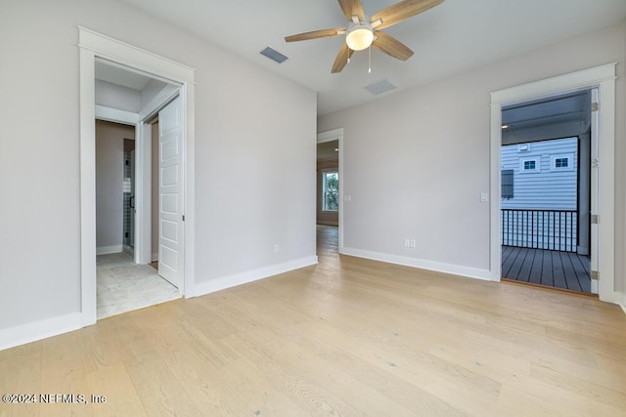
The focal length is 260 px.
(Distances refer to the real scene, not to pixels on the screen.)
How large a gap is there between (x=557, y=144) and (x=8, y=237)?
10.0m

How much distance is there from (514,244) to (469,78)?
5014mm

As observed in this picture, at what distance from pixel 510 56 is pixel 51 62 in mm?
4903

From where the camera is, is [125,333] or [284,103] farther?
[284,103]

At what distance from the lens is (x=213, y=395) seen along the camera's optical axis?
147cm

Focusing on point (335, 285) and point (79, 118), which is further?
point (335, 285)

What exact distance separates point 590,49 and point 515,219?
4945mm

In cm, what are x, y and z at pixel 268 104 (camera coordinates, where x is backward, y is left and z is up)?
(-371, 64, 150)

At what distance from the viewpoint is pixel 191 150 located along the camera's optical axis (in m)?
2.90

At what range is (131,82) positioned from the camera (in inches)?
155

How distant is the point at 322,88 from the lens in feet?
14.1

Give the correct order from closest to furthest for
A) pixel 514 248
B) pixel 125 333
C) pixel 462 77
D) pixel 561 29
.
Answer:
1. pixel 125 333
2. pixel 561 29
3. pixel 462 77
4. pixel 514 248

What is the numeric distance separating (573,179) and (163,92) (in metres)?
9.03

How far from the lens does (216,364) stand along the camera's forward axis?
174 centimetres

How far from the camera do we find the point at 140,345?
1.97 metres

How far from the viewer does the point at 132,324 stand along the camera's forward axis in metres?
2.29

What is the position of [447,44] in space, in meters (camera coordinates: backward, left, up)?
(-3.08, -1.61, 1.97)

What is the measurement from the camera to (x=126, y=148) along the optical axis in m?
5.30

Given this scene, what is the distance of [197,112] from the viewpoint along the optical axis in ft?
9.70

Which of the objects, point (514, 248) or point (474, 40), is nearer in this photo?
point (474, 40)

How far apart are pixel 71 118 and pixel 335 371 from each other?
288cm

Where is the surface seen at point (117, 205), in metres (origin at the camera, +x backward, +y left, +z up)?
(-5.23, 3.97, 0.06)

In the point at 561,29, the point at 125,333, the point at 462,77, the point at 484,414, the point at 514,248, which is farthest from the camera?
the point at 514,248
